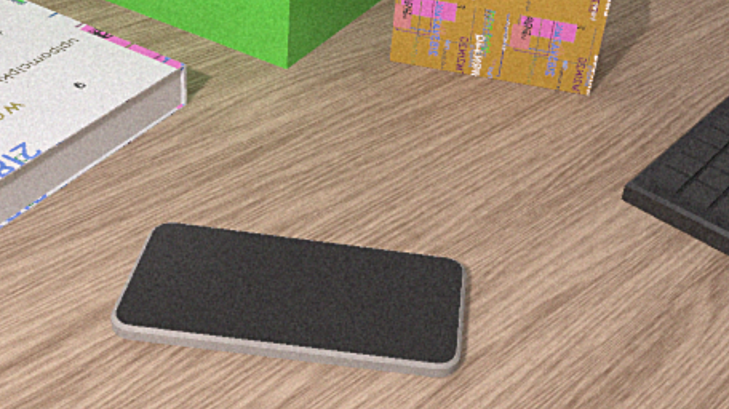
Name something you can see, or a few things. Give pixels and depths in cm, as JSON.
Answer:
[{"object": "box", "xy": [501, 3], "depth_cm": 62.5}, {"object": "phone", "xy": [294, 299], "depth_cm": 48.1}]

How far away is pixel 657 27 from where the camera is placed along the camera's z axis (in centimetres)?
73.2

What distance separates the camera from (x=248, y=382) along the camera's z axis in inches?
17.81

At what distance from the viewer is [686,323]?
495 mm

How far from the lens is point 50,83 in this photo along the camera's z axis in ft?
1.86
